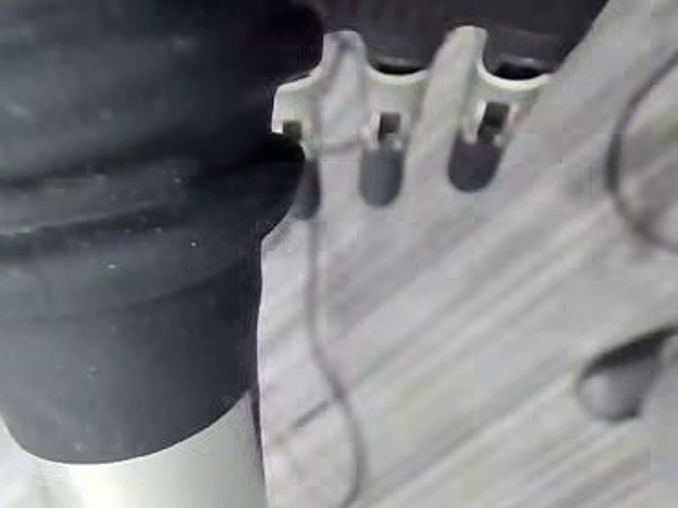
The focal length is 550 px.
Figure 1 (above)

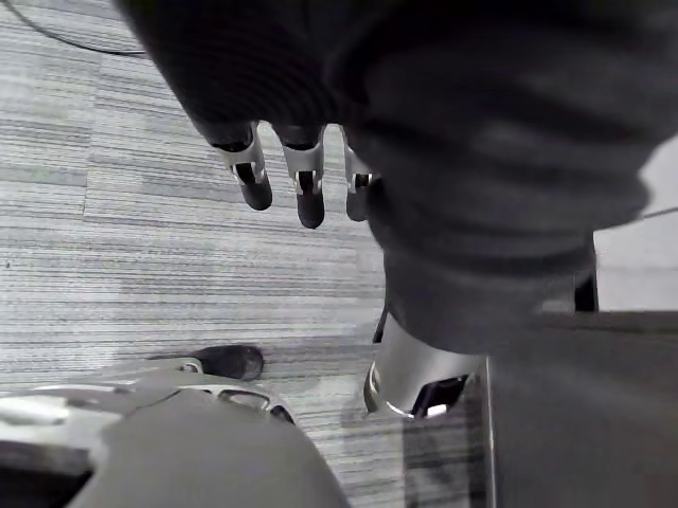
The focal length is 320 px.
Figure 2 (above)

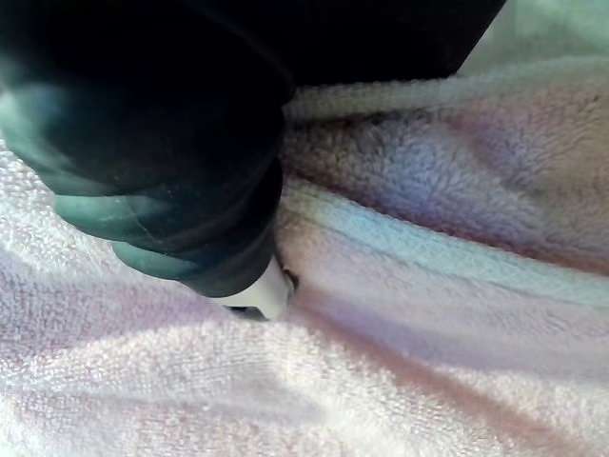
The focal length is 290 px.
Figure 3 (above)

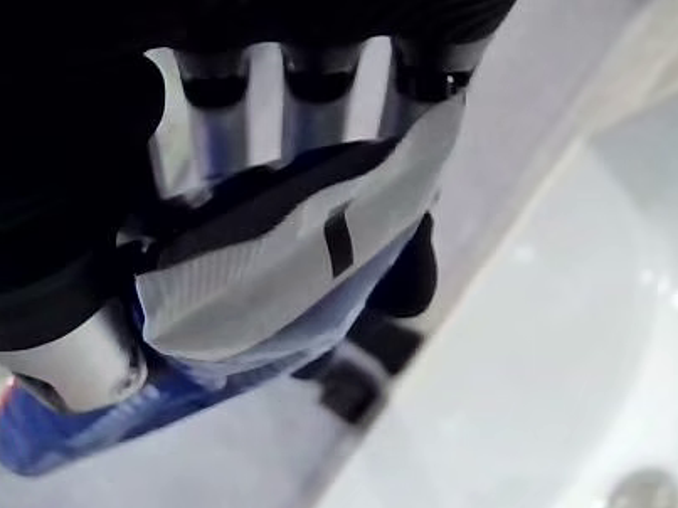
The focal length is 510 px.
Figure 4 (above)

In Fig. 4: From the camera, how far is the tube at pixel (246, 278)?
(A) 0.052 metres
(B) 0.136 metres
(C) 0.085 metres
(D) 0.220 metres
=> (C)
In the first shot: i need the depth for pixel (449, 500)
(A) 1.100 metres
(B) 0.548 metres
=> (B)
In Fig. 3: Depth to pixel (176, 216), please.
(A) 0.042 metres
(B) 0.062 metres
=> (B)
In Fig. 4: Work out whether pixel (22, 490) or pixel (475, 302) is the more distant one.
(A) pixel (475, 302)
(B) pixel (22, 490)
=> (B)
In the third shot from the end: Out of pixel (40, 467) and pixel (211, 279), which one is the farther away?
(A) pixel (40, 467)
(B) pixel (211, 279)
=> (B)
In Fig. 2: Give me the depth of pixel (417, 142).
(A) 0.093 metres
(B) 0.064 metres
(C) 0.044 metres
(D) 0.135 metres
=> (B)
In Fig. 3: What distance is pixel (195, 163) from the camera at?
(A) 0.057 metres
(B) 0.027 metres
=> (A)
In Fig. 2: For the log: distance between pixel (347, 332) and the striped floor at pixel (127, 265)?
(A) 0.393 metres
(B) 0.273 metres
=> (A)
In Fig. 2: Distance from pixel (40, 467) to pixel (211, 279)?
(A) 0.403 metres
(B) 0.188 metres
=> (A)
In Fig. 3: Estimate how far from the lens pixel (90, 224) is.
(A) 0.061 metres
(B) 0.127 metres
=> (A)
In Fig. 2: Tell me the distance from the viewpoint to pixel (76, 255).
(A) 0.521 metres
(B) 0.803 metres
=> (A)
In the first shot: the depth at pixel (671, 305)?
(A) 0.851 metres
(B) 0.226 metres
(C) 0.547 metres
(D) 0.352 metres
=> (C)
